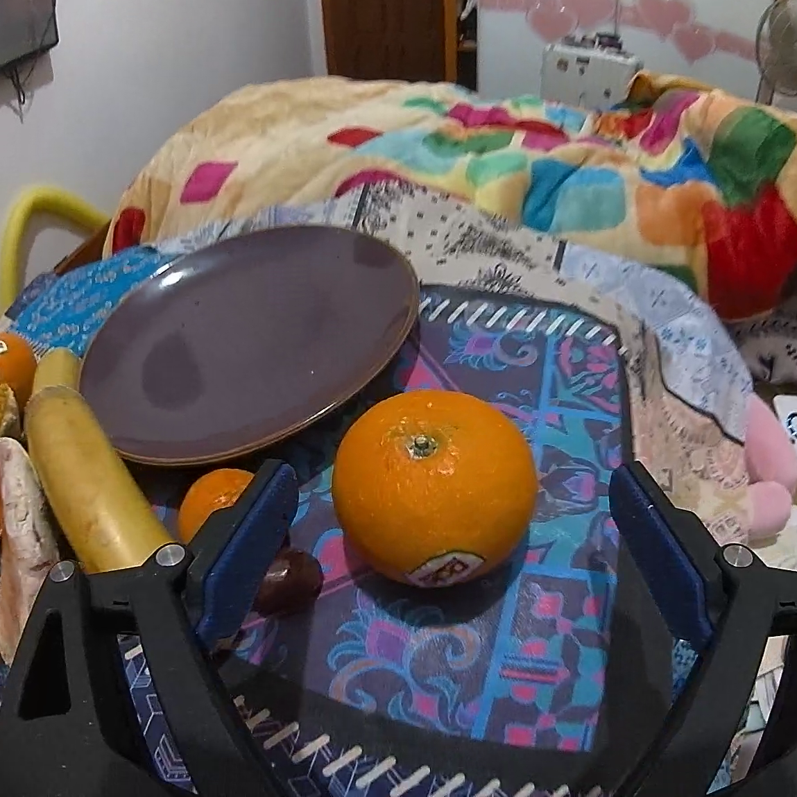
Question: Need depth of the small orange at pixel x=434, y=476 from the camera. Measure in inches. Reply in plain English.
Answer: Roughly 4.2 in from the viewpoint.

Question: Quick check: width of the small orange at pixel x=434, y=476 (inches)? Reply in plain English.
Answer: Looks like 2.3 in.

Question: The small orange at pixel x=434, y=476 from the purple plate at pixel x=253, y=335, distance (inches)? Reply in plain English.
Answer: Looks like 6.0 in.

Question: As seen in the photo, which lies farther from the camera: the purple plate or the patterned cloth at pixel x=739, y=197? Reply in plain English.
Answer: The patterned cloth is the more distant one.

